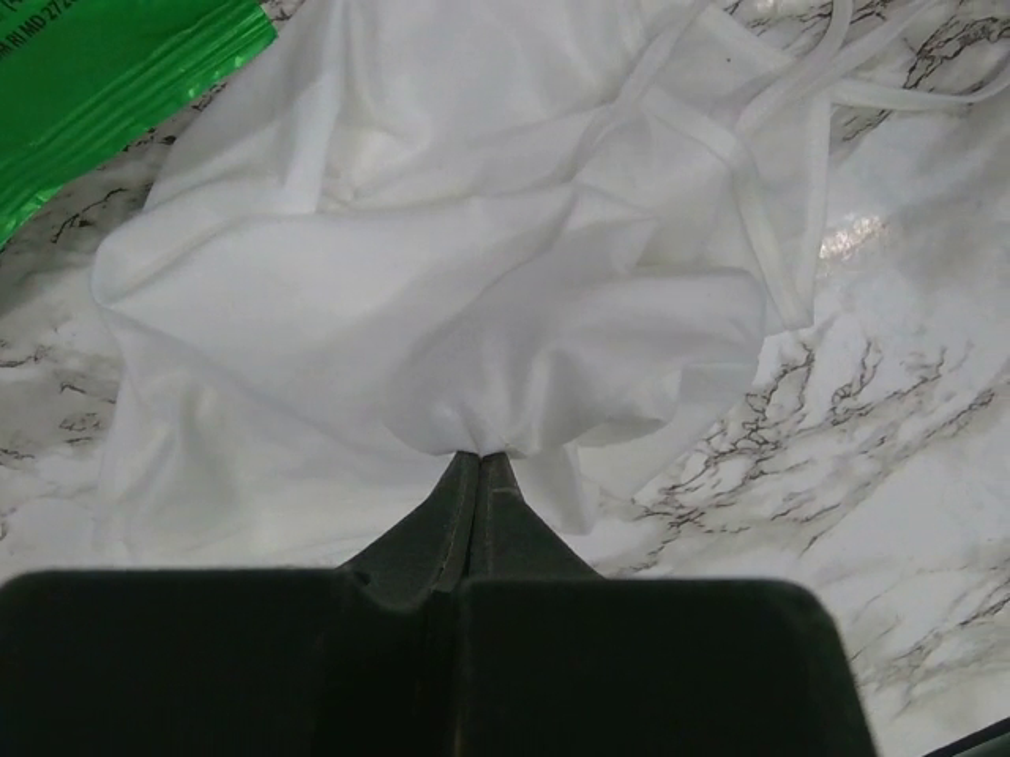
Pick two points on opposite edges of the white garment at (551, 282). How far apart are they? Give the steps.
Physical span ≈ 24.3 cm
Opposite edges: (93, 282), (811, 282)
Span in the image = 811 - 93 = 718 px
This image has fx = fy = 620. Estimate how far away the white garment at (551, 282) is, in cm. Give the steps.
Distance from the camera = focal length * physical span / span in the image = 620 * 24.3 / 718 = 21.0 cm
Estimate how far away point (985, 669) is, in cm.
29.1
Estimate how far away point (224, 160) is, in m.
0.19
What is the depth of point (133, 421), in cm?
21.5
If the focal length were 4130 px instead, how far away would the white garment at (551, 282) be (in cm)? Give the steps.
Distance from the camera = focal length * physical span / span in the image = 4130 * 24.3 / 718 = 139.8 cm
